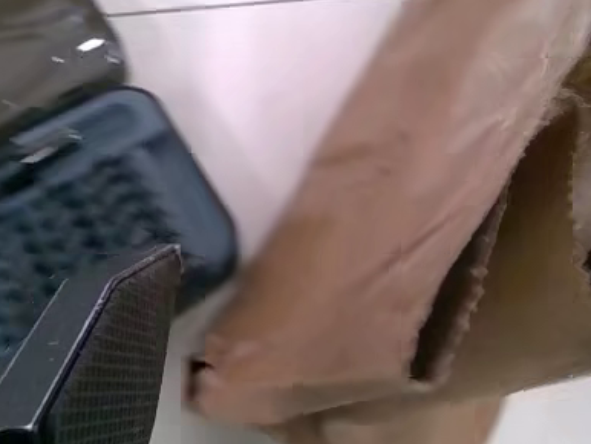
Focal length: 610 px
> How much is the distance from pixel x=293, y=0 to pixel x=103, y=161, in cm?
~11.1 cm
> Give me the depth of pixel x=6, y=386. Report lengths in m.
~0.060 m
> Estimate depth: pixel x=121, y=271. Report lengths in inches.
~3.2 in
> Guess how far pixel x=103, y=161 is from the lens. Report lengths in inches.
~7.8 in
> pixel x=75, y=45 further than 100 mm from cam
yes
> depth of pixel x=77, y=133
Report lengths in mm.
~201 mm
